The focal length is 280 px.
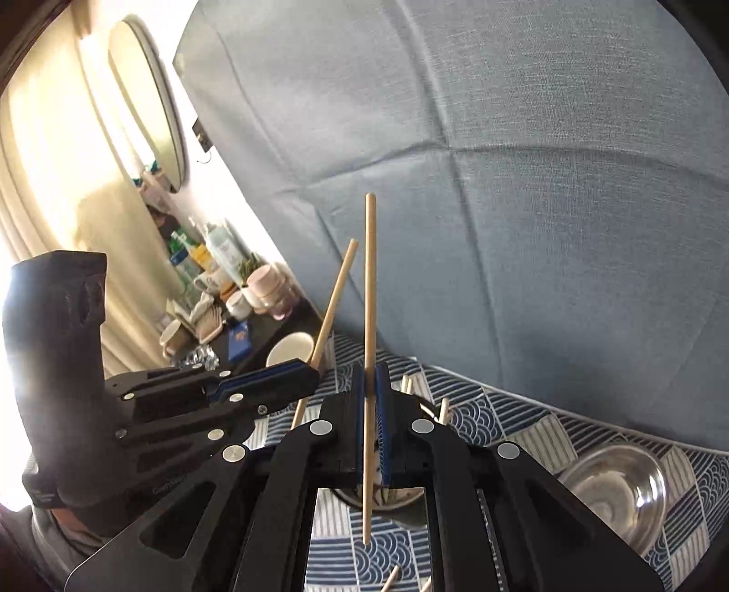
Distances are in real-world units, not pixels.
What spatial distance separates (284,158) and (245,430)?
28.0 cm

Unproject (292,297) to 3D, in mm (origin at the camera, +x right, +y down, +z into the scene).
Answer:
(-145, -10, 555)

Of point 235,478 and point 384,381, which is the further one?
point 384,381

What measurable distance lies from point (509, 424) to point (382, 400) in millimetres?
297

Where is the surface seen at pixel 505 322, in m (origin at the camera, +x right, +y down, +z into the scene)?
(0.132, 0.019, 0.241)

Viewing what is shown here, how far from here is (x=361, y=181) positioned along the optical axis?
0.23 m

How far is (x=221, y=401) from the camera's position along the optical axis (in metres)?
0.12

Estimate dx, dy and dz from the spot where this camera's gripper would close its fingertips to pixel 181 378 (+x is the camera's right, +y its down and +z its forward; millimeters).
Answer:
(-111, 9, 9)

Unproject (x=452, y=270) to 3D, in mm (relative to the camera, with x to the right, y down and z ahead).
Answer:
(78, -28, 242)

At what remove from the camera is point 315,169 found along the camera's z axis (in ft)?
0.85

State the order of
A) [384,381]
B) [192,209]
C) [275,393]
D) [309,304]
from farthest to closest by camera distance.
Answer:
[192,209]
[309,304]
[275,393]
[384,381]

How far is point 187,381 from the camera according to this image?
0.431 ft

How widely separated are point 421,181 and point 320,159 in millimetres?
110

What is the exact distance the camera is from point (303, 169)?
27.0cm

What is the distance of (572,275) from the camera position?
15.8 centimetres

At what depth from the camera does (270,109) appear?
0.23 meters

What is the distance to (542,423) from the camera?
0.909 ft

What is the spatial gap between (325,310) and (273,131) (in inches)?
13.80

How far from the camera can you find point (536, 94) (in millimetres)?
97

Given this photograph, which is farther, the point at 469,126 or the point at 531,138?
the point at 469,126

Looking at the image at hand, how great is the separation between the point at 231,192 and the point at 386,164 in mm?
369

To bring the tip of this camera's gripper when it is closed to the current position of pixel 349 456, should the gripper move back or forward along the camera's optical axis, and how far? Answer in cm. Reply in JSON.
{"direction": "back", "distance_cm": 5.8}

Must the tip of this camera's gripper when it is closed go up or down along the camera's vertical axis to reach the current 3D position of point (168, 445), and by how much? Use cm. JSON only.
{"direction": "down", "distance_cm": 2.0}

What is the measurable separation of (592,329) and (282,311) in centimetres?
51.8

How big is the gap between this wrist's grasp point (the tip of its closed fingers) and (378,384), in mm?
23

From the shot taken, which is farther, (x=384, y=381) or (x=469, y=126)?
(x=469, y=126)

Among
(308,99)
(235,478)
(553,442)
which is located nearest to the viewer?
(235,478)
